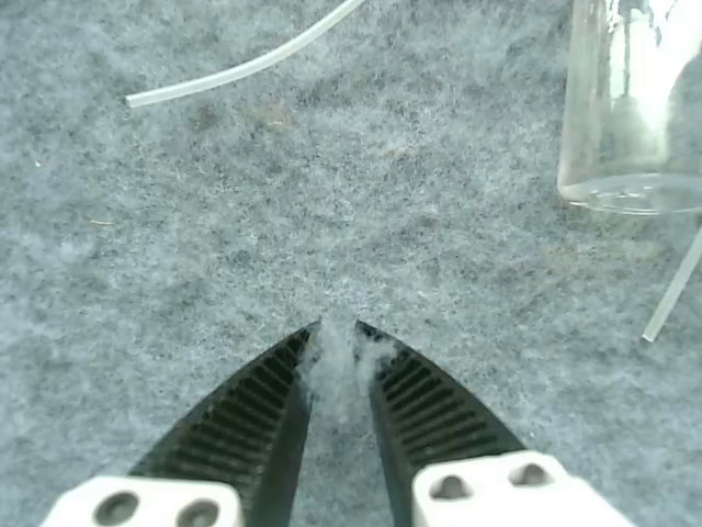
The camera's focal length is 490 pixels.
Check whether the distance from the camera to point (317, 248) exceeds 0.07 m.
yep
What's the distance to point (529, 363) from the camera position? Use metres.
0.136
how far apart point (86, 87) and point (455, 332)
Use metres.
0.128
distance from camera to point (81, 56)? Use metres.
0.147
